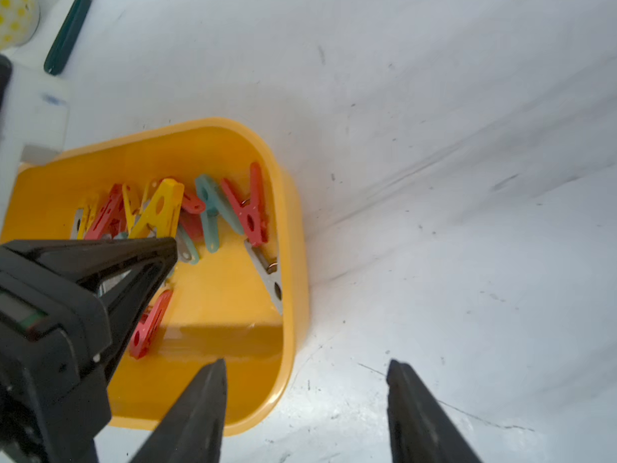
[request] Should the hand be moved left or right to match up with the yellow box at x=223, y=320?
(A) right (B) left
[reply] B
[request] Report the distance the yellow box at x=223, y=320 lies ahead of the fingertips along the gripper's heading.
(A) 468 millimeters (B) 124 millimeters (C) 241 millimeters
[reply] B
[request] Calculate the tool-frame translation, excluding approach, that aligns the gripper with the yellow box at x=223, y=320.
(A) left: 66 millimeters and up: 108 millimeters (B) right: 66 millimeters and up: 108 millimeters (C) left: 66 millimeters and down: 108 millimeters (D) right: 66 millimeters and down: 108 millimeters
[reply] C
